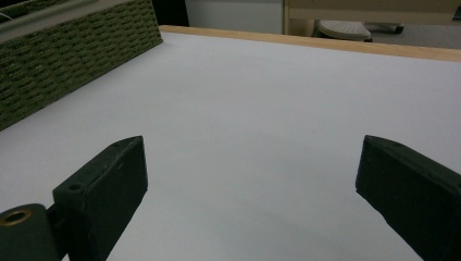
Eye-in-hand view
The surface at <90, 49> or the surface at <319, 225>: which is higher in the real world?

The surface at <90, 49>

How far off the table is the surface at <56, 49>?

7.3 centimeters

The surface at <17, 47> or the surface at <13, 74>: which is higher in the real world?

The surface at <17, 47>

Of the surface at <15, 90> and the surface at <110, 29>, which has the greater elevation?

The surface at <110, 29>

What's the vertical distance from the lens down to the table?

18.6 centimeters

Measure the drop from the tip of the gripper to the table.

10.7 centimeters

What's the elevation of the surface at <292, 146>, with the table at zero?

0.0 centimeters

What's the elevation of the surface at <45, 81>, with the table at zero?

3.7 centimeters

